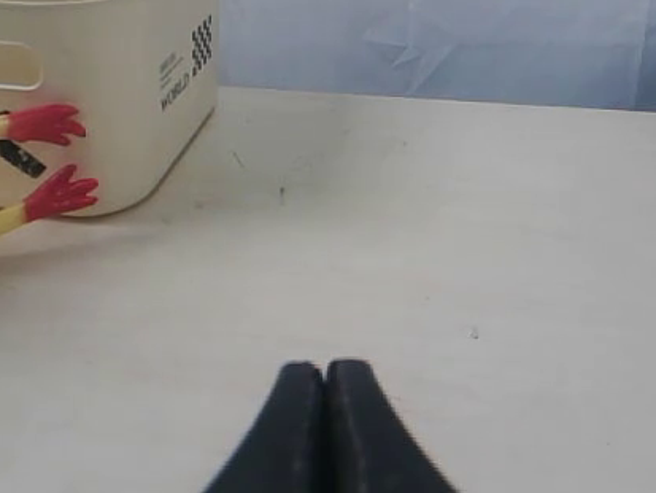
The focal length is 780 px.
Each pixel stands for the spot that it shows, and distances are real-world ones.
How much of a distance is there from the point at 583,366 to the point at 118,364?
0.229 meters

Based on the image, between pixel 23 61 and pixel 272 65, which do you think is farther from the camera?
pixel 272 65

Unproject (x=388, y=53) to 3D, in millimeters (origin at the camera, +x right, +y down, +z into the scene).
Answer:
(58, -187, 749)

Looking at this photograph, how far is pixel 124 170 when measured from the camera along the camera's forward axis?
48.6 centimetres

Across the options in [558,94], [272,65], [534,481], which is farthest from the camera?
[272,65]

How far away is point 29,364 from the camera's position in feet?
1.265

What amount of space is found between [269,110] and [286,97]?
0.029 metres

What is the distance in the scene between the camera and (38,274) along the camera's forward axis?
17.59 inches

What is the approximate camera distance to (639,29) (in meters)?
0.688

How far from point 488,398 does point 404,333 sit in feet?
0.188

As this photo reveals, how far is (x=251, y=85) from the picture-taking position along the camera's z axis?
800 mm

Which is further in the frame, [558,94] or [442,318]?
[558,94]

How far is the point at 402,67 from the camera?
753mm

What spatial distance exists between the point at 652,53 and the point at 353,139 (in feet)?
0.987

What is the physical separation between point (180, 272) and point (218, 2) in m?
0.247

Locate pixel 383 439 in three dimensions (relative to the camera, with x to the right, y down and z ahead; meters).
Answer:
(0.006, 0.022, 0.092)

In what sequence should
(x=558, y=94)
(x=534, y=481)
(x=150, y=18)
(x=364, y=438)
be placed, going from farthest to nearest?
(x=558, y=94), (x=150, y=18), (x=534, y=481), (x=364, y=438)

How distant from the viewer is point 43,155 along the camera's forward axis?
0.465 metres

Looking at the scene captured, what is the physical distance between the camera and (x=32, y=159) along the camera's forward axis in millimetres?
469

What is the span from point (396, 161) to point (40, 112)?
0.249 metres

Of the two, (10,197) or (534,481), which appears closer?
(534,481)

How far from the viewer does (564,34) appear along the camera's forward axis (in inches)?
27.68

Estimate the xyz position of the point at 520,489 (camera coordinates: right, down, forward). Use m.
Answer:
(0.079, 0.100, 0.331)
